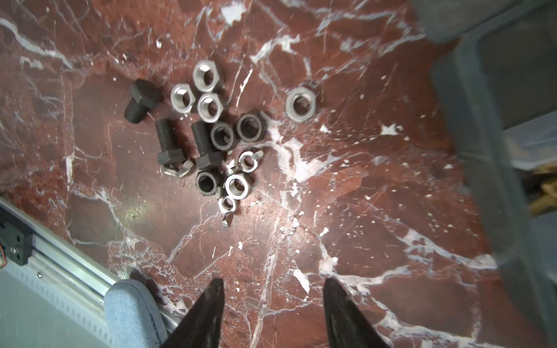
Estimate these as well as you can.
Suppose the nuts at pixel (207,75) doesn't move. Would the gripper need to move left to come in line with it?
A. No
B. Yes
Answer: B
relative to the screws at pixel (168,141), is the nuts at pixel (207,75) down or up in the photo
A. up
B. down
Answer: A
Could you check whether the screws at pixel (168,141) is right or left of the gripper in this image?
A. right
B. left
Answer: B
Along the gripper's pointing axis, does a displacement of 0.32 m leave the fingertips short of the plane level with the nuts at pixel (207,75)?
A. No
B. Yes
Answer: A
